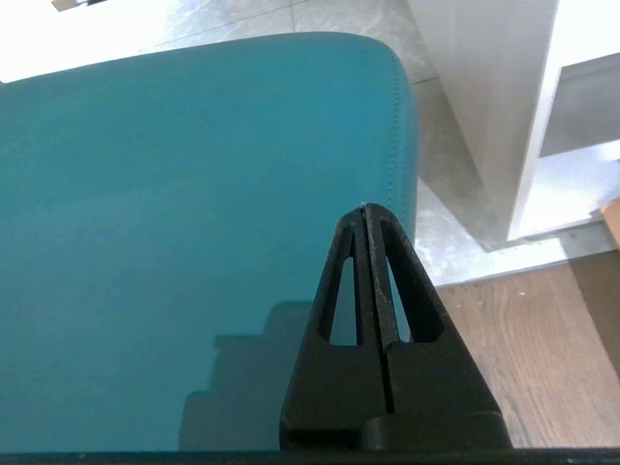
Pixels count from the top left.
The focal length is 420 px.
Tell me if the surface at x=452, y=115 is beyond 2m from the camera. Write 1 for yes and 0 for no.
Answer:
0
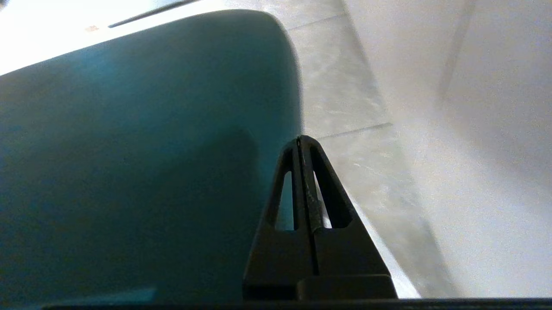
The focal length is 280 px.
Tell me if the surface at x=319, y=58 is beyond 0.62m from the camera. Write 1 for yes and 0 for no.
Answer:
1
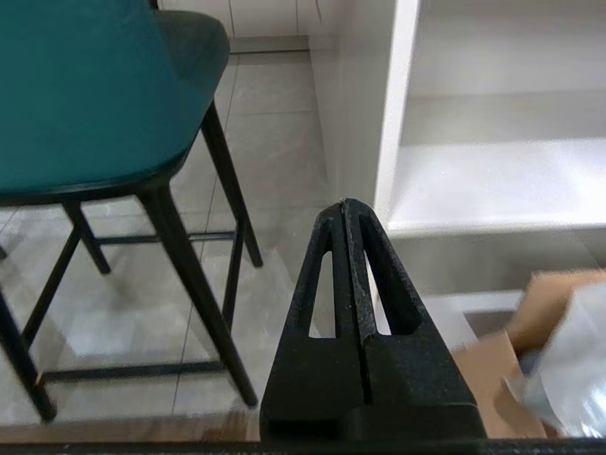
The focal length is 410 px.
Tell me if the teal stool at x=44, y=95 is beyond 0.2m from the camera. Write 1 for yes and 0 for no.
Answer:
1
